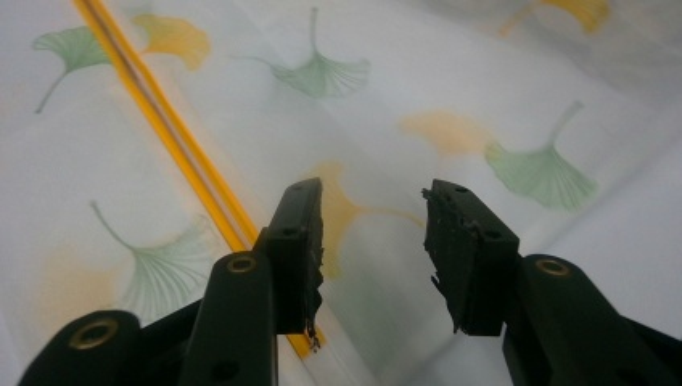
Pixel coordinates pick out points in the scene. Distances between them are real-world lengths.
Determine the distance from point (501, 195) to point (332, 187). A rough figure will do. Say it as you would aloud.
=> four inches
How far does point (513, 114) lie from the point of view of this shot? A rough figure will do. Say it as you would aloud.
=> eight inches
Is it more than 13 inches from the camera to point (415, 325)?
=> no
For my depth test, please say which of point (481, 45) and point (501, 195) is the farther object.
=> point (481, 45)
